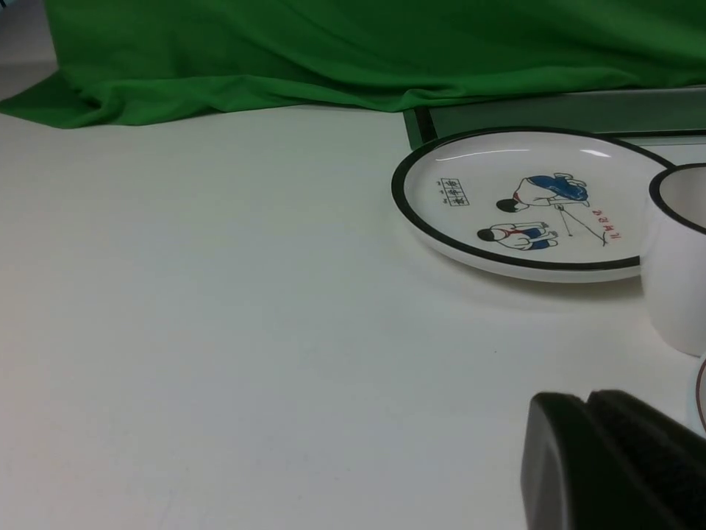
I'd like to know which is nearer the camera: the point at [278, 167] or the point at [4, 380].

the point at [4, 380]

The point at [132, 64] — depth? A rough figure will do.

60 centimetres

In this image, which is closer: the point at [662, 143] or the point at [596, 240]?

the point at [596, 240]

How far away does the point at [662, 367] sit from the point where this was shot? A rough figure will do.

32 centimetres

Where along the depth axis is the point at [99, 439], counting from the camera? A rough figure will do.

29 centimetres

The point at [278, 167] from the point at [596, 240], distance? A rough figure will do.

24 centimetres

